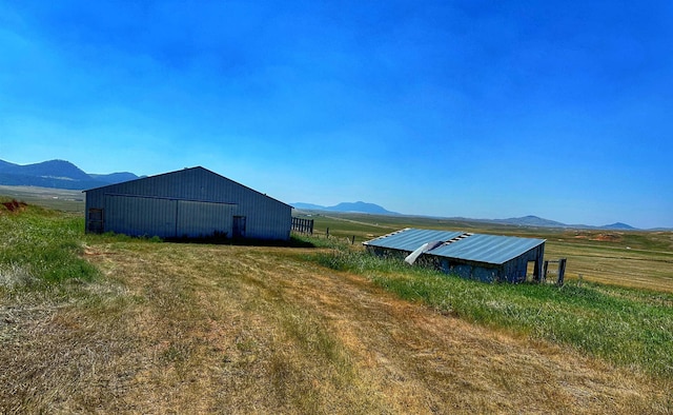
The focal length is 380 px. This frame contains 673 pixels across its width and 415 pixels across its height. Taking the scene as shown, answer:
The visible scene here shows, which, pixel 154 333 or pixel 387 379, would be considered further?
pixel 154 333

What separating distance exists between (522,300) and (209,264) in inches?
400

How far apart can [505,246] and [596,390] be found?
11.8 m

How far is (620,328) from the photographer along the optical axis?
7.66 metres

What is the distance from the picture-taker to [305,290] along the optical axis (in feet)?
33.7

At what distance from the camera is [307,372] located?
16.8ft

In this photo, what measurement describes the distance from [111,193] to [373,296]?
1827cm

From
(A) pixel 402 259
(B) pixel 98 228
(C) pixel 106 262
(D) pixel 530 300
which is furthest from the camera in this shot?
(B) pixel 98 228

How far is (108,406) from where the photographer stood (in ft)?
13.1

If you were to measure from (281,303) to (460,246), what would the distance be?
407 inches

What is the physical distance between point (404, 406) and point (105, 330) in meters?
4.80

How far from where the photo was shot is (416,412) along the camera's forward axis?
4.28m

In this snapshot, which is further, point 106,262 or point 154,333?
point 106,262

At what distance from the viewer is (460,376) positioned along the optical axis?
5.27 meters

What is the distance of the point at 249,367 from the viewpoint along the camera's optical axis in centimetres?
521

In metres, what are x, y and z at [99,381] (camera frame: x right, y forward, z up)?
(-2.81, 4.47, -2.06)

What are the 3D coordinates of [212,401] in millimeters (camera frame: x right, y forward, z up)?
(-1387, 4238, -2178)

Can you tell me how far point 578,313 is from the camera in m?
9.07

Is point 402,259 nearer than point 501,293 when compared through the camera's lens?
No

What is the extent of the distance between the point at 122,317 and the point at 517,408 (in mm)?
6406

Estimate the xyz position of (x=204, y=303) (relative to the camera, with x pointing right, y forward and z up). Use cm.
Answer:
(-286, 819, -209)

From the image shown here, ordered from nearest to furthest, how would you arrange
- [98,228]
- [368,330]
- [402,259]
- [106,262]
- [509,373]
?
1. [509,373]
2. [368,330]
3. [106,262]
4. [402,259]
5. [98,228]

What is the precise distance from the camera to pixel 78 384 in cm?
435
